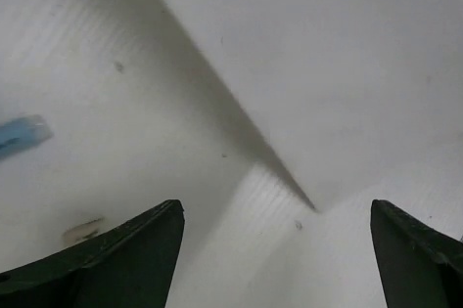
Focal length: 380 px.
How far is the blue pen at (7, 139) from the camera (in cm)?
14.9
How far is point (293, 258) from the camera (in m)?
0.222
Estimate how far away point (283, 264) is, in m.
0.220
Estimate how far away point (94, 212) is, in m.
0.178
